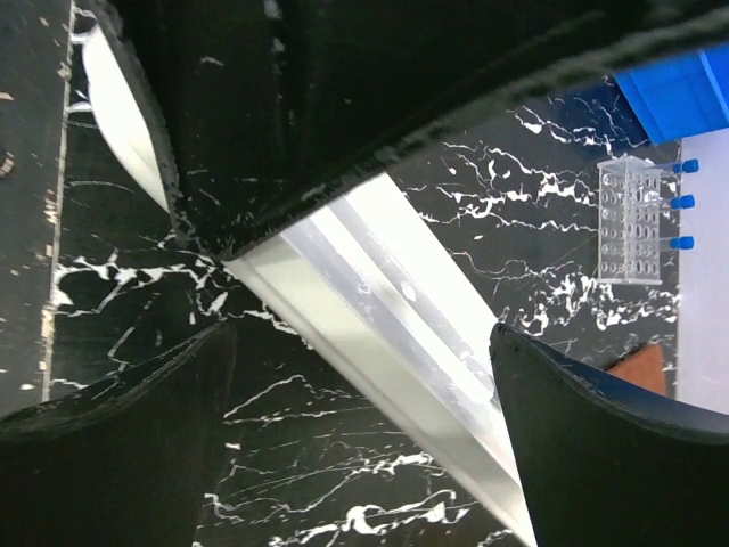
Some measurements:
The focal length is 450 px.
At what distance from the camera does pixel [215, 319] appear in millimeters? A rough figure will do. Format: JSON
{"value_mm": 250}

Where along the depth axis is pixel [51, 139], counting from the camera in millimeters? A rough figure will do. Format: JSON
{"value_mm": 211}

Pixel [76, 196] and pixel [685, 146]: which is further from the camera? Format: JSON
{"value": "pixel [685, 146]"}

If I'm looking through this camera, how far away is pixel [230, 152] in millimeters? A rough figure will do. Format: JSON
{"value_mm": 74}

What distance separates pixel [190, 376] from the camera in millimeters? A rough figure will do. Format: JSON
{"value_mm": 109}

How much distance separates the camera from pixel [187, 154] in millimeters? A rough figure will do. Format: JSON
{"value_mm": 77}

